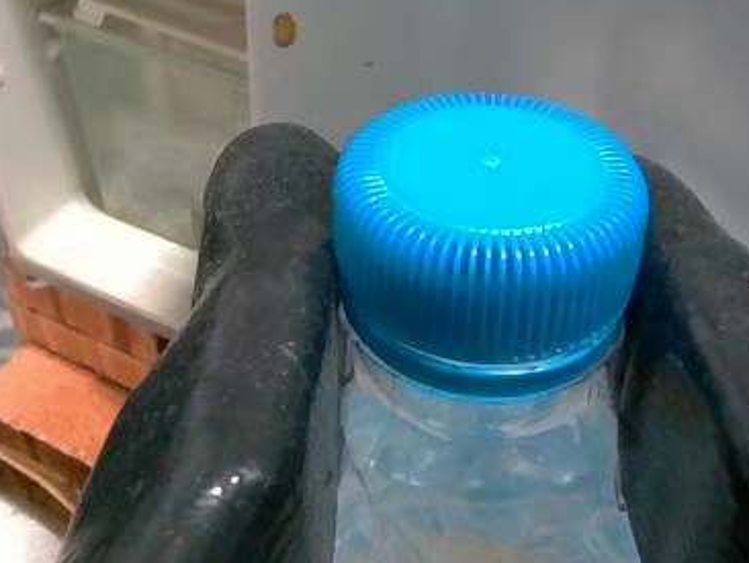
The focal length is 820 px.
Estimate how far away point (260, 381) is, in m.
0.057
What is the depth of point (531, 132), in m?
0.078
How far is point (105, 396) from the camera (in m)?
0.902
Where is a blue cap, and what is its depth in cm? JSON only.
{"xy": [490, 222], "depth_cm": 6.6}
